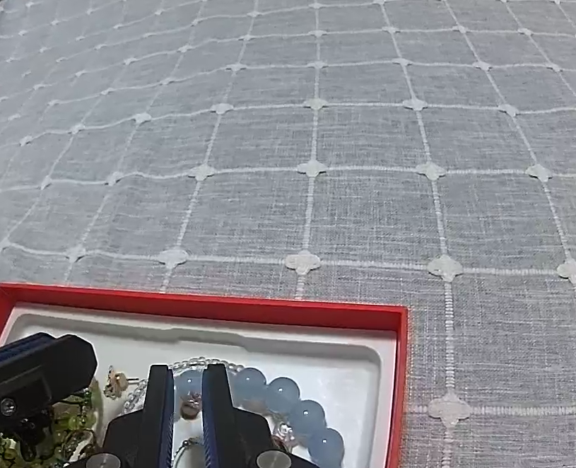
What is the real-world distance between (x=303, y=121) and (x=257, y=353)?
0.637 ft

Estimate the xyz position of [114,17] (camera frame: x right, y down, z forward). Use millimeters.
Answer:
(-247, -342, 572)

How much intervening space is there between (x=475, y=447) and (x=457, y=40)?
0.347 metres

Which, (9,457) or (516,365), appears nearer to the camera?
(9,457)

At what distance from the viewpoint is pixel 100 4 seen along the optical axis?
602 mm

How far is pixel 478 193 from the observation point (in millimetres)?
235

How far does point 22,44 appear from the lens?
60.6 cm

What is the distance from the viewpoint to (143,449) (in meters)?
0.076

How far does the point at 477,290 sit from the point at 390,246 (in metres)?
0.051

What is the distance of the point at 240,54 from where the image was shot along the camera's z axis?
39.2 centimetres

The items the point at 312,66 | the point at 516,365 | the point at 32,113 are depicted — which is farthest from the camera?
the point at 32,113

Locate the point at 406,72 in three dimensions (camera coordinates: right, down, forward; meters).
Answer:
(0.101, -0.130, 0.330)

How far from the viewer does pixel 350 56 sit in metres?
0.361

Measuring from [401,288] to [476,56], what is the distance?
0.255m

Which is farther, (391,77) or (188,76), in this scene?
(188,76)

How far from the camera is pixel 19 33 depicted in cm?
61.8

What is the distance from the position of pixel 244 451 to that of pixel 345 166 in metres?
0.208

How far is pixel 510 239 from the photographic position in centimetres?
21.1

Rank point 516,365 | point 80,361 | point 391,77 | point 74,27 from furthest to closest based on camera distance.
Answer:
point 74,27, point 391,77, point 516,365, point 80,361

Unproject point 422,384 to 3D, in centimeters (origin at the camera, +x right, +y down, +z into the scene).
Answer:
(6.0, 6.2, 17.2)

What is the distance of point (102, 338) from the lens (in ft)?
0.537

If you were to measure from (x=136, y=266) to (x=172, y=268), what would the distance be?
2.4 cm

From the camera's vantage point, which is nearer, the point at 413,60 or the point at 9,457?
the point at 9,457
